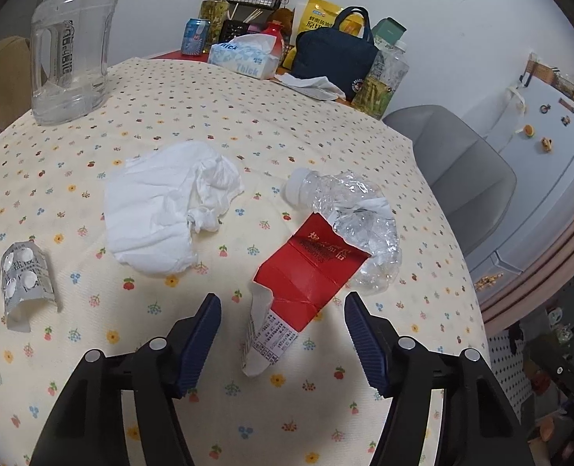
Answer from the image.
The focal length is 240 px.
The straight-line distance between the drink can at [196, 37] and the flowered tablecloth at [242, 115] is 43.0 centimetres.
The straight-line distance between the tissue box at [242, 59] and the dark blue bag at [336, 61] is 25.6 centimetres.
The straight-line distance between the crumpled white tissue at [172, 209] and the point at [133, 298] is 5.7 centimetres.
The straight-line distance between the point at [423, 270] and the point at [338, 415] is 16.5 centimetres.
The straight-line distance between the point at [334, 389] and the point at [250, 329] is 6.0 centimetres.
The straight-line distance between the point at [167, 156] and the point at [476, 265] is 122.5 centimetres.
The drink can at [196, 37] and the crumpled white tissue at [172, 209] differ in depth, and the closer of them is the crumpled white tissue.
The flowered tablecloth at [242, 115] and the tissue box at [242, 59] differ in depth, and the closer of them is the flowered tablecloth.
